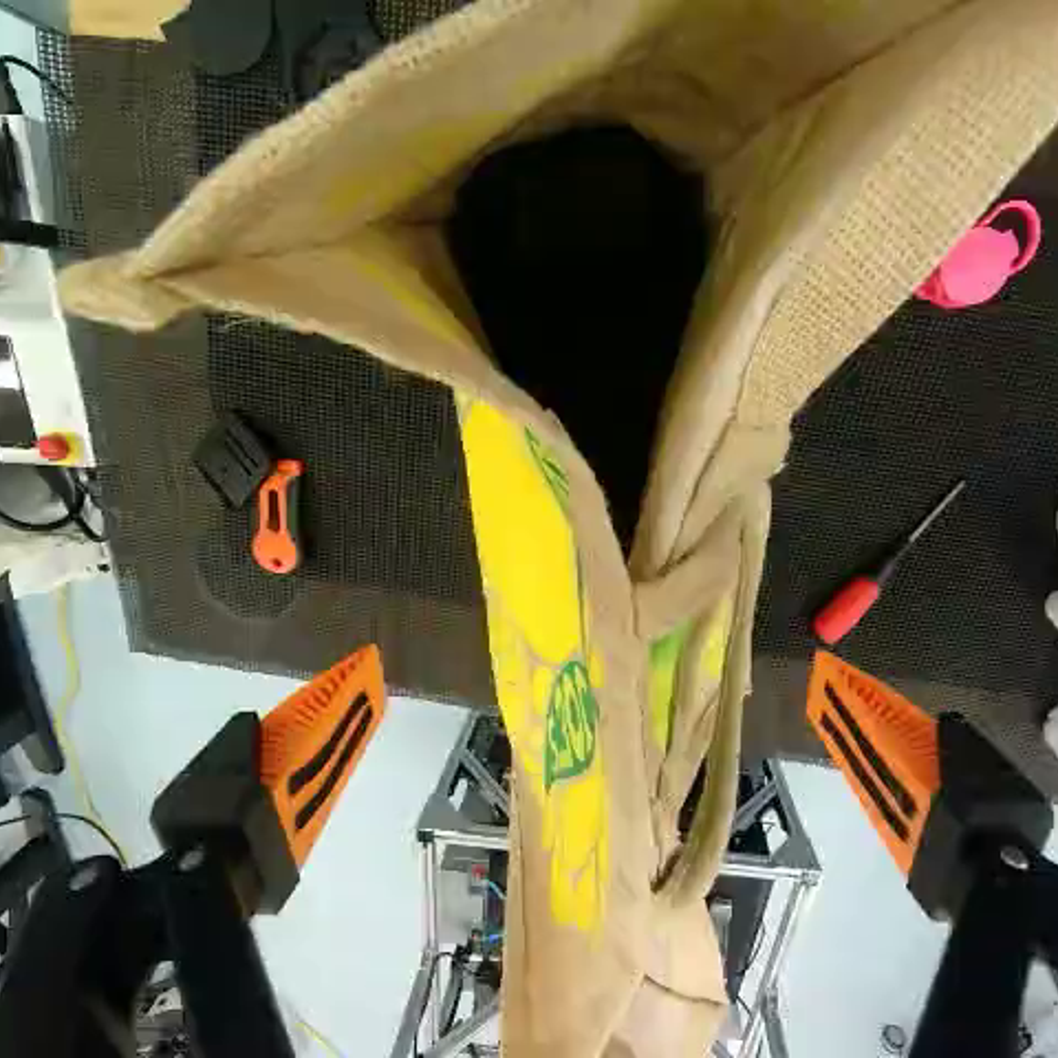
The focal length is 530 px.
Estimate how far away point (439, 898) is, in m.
0.829
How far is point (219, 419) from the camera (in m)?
0.442
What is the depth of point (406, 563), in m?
0.490
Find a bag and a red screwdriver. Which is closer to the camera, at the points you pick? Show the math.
Bag: at (613, 715), depth ≈ 18.4 cm
Red screwdriver: at (858, 594), depth ≈ 45.7 cm
Compare the depths: 18.4 < 45.7
Closer: bag
